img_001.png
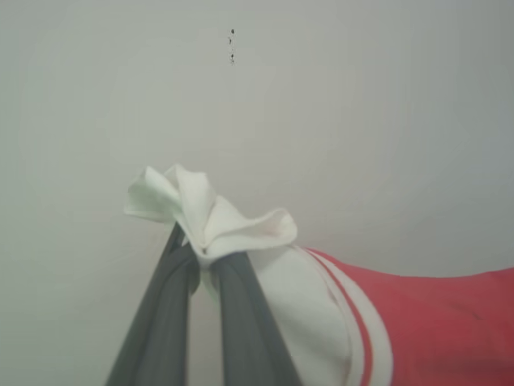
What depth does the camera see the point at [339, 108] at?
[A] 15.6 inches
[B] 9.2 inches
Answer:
A
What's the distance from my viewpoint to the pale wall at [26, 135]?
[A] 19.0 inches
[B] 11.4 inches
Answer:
B
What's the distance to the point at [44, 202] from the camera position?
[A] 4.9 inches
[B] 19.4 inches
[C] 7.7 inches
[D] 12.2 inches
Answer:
D
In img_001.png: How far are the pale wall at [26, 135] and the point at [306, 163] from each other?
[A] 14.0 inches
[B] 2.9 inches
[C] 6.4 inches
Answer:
A
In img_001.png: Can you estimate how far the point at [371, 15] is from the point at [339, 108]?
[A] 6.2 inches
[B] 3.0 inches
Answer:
A
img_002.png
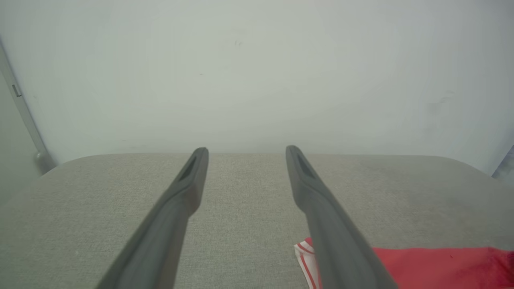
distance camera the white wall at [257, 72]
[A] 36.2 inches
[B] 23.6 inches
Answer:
B
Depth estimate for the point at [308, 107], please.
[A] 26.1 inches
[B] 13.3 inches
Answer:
A
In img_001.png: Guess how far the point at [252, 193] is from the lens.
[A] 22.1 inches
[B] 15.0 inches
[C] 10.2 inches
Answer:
B
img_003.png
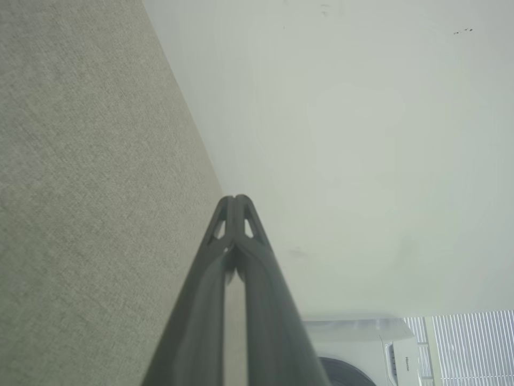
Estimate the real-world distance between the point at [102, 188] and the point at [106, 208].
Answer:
0.6 inches
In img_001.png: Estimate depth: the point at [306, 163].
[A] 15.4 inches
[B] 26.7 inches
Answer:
A
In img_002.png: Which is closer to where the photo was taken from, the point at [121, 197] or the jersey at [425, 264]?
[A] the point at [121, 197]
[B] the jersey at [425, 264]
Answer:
B
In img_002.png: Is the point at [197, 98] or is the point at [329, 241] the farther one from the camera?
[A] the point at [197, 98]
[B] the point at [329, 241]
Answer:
A
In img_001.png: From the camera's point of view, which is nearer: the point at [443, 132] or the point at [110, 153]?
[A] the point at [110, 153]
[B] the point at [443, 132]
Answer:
A
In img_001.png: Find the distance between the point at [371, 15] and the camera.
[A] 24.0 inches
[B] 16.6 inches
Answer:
B
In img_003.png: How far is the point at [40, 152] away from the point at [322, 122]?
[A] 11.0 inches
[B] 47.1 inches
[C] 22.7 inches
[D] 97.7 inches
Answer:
C
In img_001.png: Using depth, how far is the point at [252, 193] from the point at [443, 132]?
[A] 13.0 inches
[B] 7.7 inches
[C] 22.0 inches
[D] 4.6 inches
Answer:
A
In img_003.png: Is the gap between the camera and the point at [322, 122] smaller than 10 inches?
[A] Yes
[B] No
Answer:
B
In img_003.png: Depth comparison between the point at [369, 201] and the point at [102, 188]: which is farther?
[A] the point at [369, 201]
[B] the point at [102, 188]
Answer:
A
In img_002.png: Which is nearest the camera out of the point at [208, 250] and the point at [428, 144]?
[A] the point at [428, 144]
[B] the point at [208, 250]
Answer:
B
